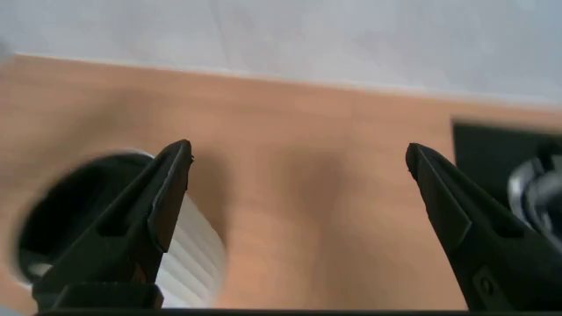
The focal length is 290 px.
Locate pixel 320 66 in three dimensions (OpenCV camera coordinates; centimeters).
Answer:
(8.7, -19.1, 60.4)

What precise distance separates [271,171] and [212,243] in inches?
7.44

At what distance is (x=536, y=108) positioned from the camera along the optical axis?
1.757 ft

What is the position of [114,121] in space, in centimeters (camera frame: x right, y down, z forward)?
(-39.4, -8.6, 68.8)

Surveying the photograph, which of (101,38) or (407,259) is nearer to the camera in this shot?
(407,259)

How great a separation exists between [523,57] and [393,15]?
228mm

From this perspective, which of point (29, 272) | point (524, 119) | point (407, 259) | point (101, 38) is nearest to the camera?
point (29, 272)

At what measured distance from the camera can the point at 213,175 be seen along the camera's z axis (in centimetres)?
53.5

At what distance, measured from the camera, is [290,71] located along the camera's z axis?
636 millimetres

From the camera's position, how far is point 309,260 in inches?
16.22

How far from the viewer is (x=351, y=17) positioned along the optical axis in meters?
0.508

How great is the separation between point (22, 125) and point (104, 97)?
0.686ft

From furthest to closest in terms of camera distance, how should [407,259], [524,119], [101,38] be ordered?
[101,38]
[524,119]
[407,259]

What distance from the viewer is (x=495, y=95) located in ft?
1.779

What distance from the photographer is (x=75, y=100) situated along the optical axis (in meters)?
0.775

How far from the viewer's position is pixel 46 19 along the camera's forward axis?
29.00 inches

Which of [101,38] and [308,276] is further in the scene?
[101,38]

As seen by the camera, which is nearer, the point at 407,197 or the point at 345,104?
the point at 407,197

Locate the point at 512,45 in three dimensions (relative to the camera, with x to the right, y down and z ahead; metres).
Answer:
(0.384, -0.184, 0.468)

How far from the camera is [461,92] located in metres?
0.557

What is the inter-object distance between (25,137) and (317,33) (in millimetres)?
727

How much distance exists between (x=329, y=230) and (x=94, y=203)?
30.9 cm

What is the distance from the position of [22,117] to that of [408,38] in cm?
94.6
